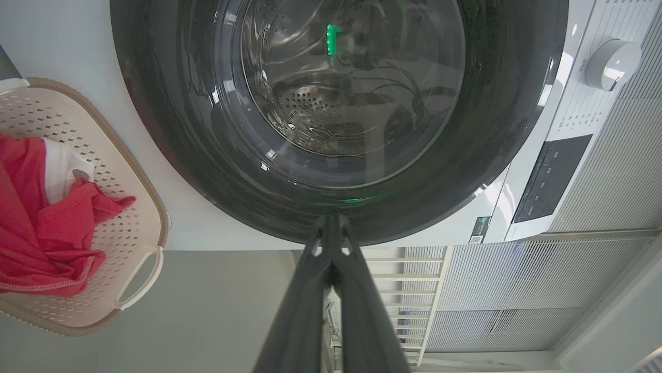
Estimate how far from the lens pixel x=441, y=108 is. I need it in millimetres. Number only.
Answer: 328
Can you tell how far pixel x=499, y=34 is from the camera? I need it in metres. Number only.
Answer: 0.266
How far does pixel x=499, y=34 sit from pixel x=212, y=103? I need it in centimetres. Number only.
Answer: 35.0
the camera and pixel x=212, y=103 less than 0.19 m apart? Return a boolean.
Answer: false
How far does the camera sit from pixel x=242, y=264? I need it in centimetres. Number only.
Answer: 104.3
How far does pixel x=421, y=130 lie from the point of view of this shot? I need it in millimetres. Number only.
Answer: 350
